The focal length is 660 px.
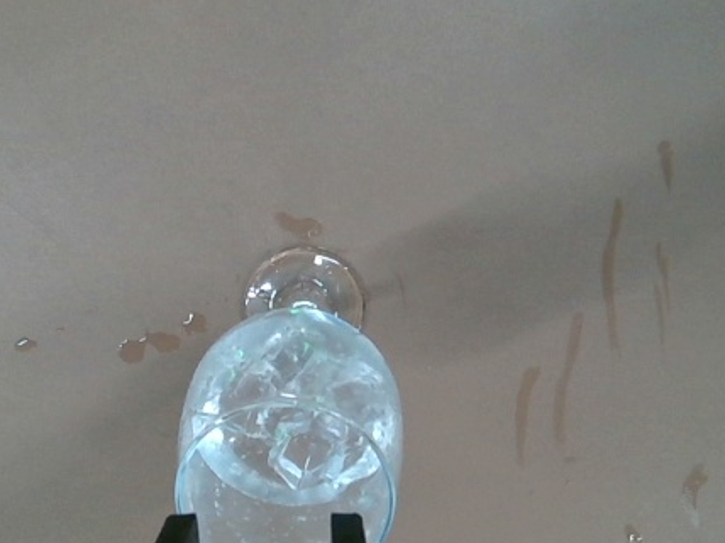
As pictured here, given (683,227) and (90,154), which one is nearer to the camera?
(90,154)

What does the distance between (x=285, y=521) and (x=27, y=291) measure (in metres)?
0.252

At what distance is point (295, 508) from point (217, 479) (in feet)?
0.077

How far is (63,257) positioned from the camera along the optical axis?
1.163ft

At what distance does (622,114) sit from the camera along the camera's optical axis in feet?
1.161

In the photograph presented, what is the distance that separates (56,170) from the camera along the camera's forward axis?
344 millimetres

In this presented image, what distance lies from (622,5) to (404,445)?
0.858 feet

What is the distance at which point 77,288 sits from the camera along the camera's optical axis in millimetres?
358

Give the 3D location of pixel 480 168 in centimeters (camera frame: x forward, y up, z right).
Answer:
(35.6, 5.4, 6.1)

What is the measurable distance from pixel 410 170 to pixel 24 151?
20.7 cm

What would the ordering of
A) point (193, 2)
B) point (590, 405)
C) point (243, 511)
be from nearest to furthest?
1. point (243, 511)
2. point (193, 2)
3. point (590, 405)

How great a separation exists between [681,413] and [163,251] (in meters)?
0.314

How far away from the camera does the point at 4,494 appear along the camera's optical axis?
386 mm

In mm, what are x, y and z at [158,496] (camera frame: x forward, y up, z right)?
(391, -140, -127)

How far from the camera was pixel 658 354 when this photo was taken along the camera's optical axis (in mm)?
385

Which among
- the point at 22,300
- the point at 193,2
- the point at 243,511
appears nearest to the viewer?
the point at 243,511

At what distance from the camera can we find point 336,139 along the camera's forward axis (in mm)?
348

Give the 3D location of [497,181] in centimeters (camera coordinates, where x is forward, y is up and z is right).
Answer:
(35.8, 4.7, 7.0)

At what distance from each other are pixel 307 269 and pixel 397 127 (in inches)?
3.50

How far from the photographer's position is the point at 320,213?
0.357 m

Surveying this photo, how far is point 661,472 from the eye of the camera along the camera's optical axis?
0.403 m

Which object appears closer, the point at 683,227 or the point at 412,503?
the point at 683,227

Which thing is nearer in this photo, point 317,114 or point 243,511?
point 243,511
